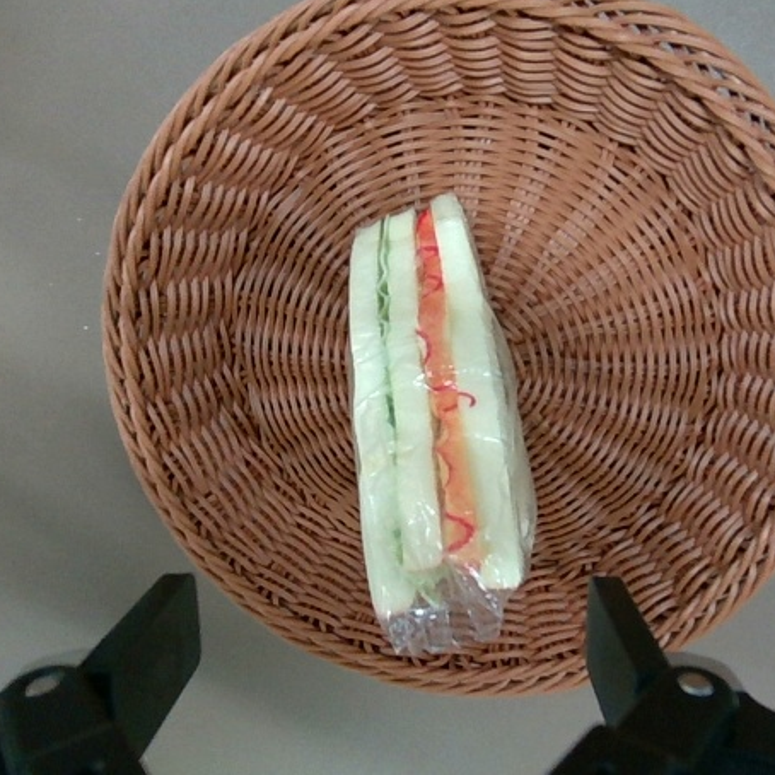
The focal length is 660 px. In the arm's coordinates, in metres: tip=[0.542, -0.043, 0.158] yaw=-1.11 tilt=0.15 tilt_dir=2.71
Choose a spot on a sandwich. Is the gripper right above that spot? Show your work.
Sandwich: pixel (434, 451)
Going straight down, the gripper lands at: (421, 512)
Offset right in the image ≈ 0.002 m
Offset up in the image ≈ 0.015 m
Image right, in the arm's axes = (cos(yaw), sin(yaw)) = (cos(-1.11), sin(-1.11)) = (0.445, -0.896)
Image up, in the arm's axes = (-sin(yaw), cos(yaw)) = (0.896, 0.445)
Move = offset right × image right + offset up × image up = 0.002 × (0.445, -0.896) + 0.015 × (0.896, 0.445) = (0.014, 0.005) m
Goal = tip + move = (0.542, -0.043) + (0.014, 0.005) = (0.556, -0.038) m
Length of the move = √(0.014² + 0.005²) = 0.015 m
Lined up (within 0.02 m)? 0.015 < 0.02, so yes
